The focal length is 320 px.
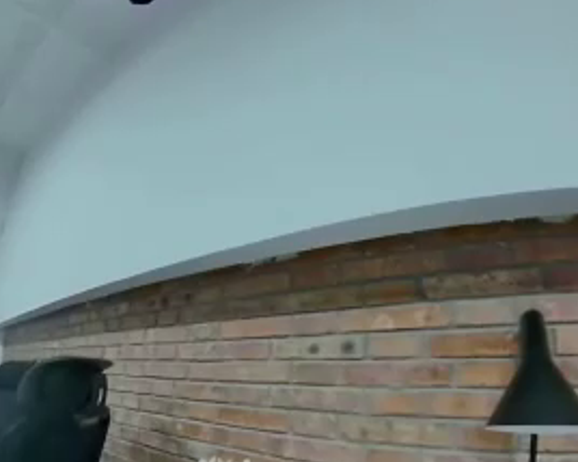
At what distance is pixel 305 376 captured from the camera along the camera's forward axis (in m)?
0.696

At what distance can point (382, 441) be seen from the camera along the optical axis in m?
0.547

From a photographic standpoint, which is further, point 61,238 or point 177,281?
point 61,238

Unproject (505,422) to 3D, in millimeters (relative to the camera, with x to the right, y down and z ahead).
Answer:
(250, 196, 282)

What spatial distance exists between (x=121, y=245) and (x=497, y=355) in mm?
1155

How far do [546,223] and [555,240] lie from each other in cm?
4.0

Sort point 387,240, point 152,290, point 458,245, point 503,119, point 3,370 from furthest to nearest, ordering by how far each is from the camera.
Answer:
point 3,370
point 152,290
point 387,240
point 458,245
point 503,119

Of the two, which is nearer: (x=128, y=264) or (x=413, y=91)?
(x=413, y=91)

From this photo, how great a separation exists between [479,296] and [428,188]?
23.2cm

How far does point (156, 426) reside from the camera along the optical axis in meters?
0.875

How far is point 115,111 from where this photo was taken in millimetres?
1656

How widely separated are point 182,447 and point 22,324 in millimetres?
2051

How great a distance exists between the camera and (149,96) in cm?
144.0

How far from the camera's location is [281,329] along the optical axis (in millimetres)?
784

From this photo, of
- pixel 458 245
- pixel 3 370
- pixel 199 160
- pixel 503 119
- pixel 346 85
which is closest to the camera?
pixel 503 119

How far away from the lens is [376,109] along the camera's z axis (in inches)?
28.63

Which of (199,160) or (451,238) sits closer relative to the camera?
(451,238)

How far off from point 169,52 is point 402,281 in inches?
59.54

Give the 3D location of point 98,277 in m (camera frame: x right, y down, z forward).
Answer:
(-0.722, 0.139, 1.132)

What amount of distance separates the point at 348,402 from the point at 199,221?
1.984ft

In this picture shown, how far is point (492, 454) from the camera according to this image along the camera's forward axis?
1.440 ft

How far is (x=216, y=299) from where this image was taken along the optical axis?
0.940 metres

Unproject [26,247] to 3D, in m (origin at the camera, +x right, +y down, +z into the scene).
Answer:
(-1.778, -0.007, 1.919)
